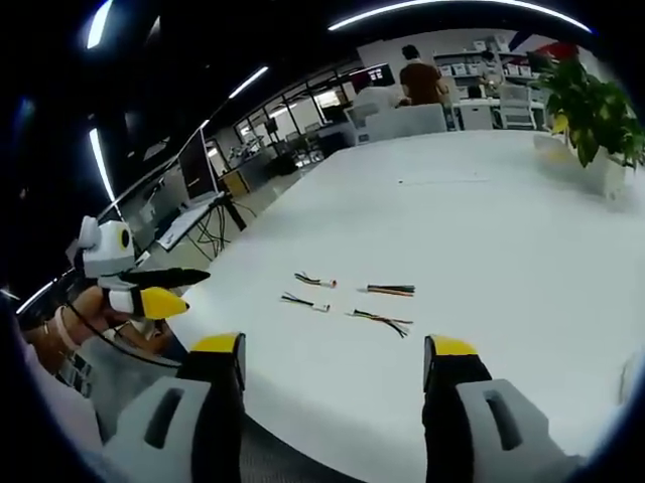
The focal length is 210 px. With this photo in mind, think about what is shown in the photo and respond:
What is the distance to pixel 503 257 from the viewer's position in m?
0.231

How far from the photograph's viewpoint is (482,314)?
0.192 metres

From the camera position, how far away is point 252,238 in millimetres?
608

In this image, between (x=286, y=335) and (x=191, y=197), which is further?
(x=191, y=197)

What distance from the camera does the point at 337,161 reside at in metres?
0.969

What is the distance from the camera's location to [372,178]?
62.8 centimetres

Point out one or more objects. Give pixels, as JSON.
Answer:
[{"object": "potted plant", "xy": [595, 111]}, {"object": "cables", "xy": [294, 299]}]

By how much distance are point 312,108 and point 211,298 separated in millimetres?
5209

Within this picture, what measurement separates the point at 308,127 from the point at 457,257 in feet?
17.348

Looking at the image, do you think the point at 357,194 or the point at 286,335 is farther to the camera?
the point at 357,194

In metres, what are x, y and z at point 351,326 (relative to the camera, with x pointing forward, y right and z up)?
(0.259, 0.028, -0.106)

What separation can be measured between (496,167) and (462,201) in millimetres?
223

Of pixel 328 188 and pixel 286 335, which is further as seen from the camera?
pixel 328 188

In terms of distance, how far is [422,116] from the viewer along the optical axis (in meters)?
0.872

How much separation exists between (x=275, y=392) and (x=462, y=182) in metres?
0.551

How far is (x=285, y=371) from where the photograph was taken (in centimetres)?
23.5

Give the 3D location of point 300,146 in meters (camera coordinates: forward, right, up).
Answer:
(4.698, -0.684, 2.355)

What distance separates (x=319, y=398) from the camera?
7.54 inches
